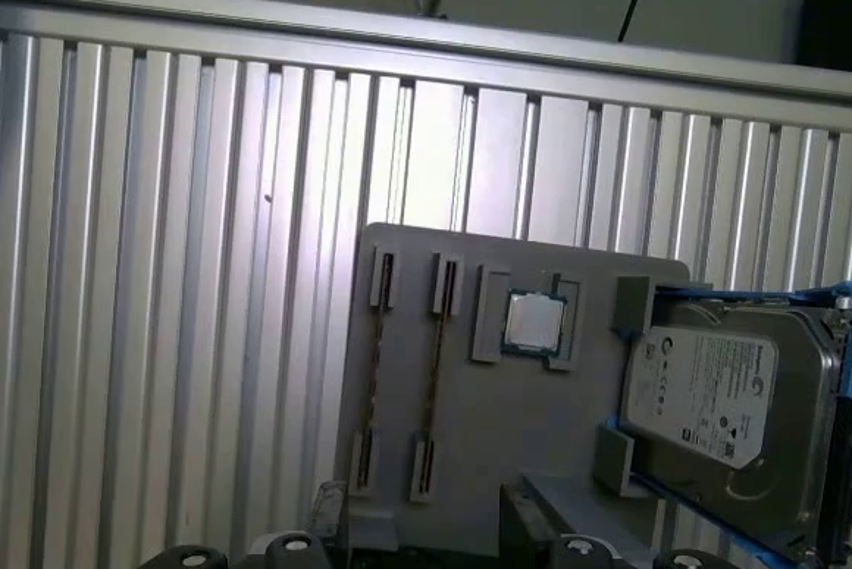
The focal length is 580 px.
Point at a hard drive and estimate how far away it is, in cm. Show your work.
Pixel: (736, 403)
Edge pixels: (733, 528), (742, 298)
Span in pixels = √((742 - 733)² + (528 - 298)²) = 230 px
Real span ≈ 10.3 cm
Depth = focal length · real span / span in pixels = 580 · 10.3 / 230 = 26.0 cm
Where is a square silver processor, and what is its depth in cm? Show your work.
Pixel: (533, 318)
Edge pixels: (529, 353), (538, 293)
Span in pixels = √((538 - 529)² + (353 - 293)²) = 61 px
Real span ≈ 3.6 cm
Depth = focal length · real span / span in pixels = 580 · 3.6 / 61 = 34.2 cm
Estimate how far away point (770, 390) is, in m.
0.241
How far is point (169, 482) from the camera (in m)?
0.355
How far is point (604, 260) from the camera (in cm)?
35.5
